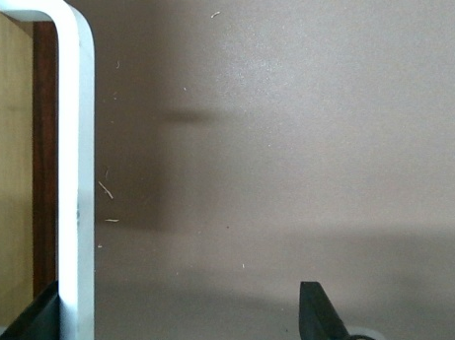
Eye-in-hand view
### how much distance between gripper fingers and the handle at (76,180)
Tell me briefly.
The distance separating the handle at (76,180) from the fingertips is 7.2 cm.

